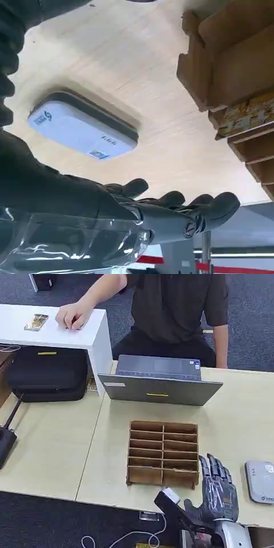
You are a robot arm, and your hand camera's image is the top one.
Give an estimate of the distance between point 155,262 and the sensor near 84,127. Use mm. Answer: Close to 1404 mm.
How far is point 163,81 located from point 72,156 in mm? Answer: They're about 260 mm apart.
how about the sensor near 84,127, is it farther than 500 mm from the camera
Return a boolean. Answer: False
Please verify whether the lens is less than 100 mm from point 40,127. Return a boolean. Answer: False
